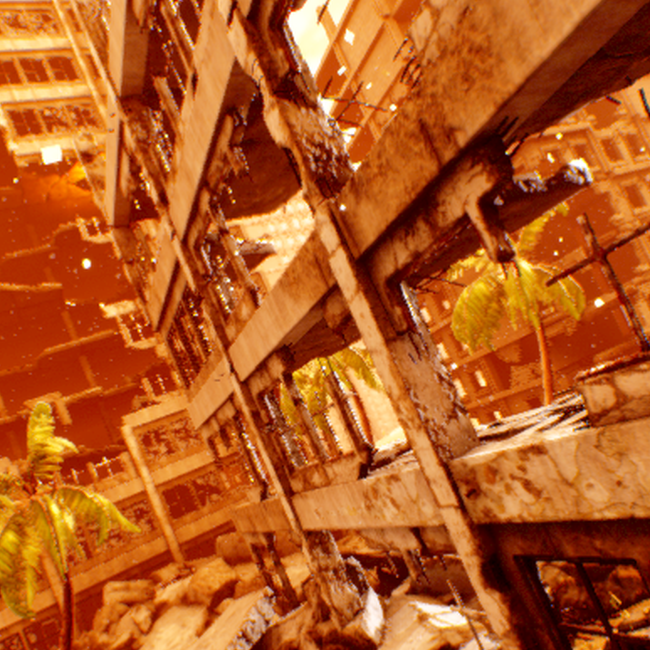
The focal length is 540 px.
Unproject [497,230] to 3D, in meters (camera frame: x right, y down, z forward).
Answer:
(1.38, -0.72, 4.41)

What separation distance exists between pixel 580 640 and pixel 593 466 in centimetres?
592

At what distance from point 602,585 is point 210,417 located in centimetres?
893

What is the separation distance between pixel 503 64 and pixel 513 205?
398 cm

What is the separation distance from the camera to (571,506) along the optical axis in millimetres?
4183

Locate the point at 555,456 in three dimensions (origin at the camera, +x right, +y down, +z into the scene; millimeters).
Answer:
(1843, 1067, 4211)

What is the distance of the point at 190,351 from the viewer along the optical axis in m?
13.4

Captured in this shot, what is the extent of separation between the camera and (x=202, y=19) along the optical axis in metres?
7.59

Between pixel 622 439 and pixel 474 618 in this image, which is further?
pixel 474 618

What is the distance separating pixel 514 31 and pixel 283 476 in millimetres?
7943

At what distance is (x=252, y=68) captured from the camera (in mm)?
6460

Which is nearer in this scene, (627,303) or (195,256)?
(627,303)

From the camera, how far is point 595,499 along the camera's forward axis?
3979 mm

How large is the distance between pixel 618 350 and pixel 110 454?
2866cm

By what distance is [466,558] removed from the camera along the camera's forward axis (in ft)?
17.8

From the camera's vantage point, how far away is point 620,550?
4.04 meters

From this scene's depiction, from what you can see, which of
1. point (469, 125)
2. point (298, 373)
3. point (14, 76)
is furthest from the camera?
point (14, 76)

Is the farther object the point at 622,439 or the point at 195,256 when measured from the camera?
the point at 195,256

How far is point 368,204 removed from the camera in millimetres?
5431

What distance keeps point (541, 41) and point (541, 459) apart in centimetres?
298

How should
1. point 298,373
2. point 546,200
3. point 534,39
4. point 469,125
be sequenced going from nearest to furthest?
point 534,39
point 469,125
point 546,200
point 298,373

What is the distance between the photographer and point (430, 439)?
5454mm

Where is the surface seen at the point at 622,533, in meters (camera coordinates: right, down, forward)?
(2.30, 1.62, 3.99)
